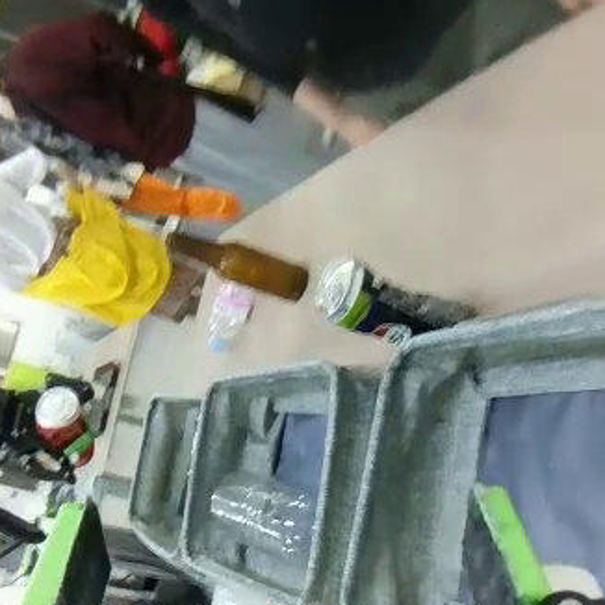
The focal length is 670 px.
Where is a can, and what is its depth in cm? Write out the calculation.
Position in the image: (359, 301)
Edges: (380, 337), (400, 287)
Span in the image = sqrt((400 - 380)^2 + (337 - 287)^2) = 54 px
Actual span: about 4.5 cm
Depth = focal length * actual span / span in the image = 670 * 4.5 / 54 = 55.8 cm
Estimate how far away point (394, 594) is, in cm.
48.1
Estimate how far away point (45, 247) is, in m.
2.53
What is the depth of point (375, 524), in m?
0.49
